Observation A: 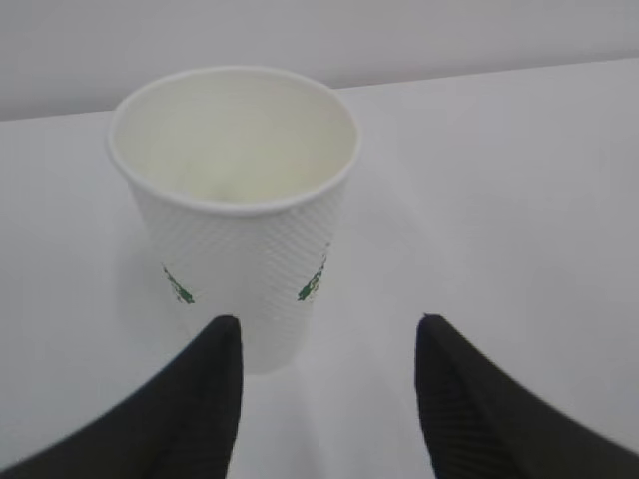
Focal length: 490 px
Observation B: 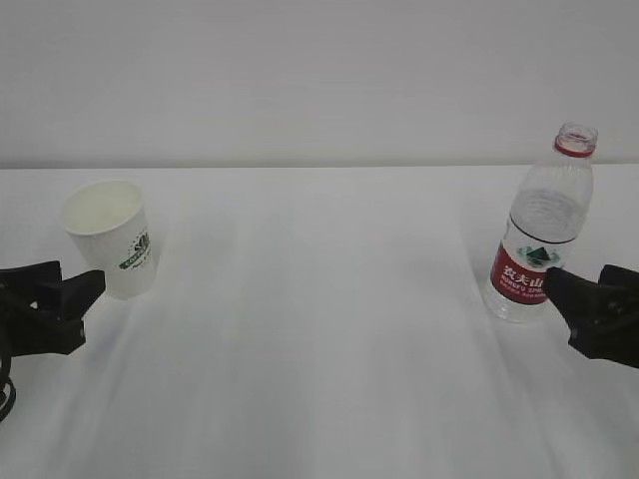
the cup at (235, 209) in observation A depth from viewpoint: 13 centimetres.
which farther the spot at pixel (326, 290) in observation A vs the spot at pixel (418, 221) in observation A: The spot at pixel (418, 221) in observation A.
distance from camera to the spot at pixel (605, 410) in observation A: 22 centimetres.
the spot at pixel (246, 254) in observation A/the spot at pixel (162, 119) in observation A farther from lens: The spot at pixel (162, 119) in observation A.
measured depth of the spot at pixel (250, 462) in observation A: 20 centimetres.
